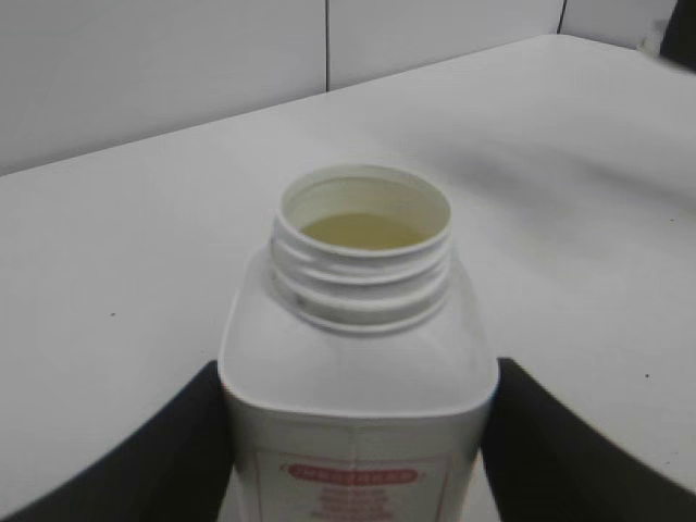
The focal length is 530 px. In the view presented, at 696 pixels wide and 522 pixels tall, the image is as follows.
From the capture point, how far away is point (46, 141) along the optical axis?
39.3 centimetres

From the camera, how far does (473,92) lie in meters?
0.543

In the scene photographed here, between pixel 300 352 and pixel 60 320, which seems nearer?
pixel 300 352

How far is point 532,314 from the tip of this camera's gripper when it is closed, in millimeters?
163

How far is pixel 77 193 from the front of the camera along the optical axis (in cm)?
34.6

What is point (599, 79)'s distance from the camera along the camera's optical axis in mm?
584

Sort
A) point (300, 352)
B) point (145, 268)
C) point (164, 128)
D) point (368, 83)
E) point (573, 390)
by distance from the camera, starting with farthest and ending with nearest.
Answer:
point (368, 83) → point (164, 128) → point (145, 268) → point (573, 390) → point (300, 352)

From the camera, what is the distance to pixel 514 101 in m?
0.522

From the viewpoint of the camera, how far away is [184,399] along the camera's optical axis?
99 mm

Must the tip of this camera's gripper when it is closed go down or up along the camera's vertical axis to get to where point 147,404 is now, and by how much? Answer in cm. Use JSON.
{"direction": "down", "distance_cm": 2.6}

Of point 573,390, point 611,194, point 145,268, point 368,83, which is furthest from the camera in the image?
point 368,83

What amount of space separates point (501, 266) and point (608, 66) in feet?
1.506

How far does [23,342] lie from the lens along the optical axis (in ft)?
0.765

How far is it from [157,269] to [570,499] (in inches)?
9.53

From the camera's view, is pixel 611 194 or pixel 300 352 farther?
pixel 611 194

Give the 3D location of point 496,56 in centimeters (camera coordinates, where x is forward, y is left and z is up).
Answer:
(66.6, -18.4, 23.2)

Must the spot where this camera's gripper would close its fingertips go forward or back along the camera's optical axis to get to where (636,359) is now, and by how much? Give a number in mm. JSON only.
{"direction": "forward", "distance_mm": 115}

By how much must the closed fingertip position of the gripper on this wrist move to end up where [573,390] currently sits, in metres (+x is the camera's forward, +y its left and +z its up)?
(0.100, -0.089, -0.025)

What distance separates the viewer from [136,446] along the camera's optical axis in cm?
8.5

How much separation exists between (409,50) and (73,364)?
507mm

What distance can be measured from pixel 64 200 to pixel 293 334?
0.292m

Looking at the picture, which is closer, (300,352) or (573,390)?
(300,352)

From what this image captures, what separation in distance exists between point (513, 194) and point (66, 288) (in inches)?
10.76

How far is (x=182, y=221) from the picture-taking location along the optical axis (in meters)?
0.320

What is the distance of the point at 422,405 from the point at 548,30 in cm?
81.7

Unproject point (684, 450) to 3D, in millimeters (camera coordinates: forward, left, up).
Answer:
(198, -123, -76)

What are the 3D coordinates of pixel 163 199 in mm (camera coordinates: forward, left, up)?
(342, 118, 28)
